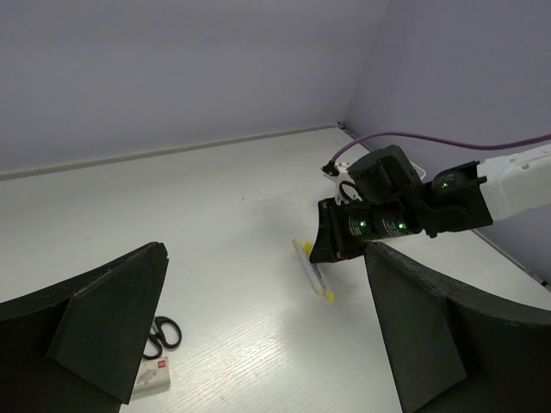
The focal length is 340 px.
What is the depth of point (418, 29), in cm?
83.1
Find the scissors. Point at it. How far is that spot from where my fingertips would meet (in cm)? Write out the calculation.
Where the fingertips would meet: at (264, 248), depth ≈ 14.9 cm
Scissors: at (157, 339), depth ≈ 43.8 cm
Ahead = object depth - fingertip depth = 43.8 - 14.9 = 28.9 cm
Right of the fingertips ≈ -15.1 cm
Down from the fingertips ≈ 15.1 cm
Distance = √(ahead² + right² + down²) = √(28.9² + (-15.1)² + 15.1²) = 35.9 cm
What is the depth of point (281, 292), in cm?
53.5
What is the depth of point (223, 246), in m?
0.581
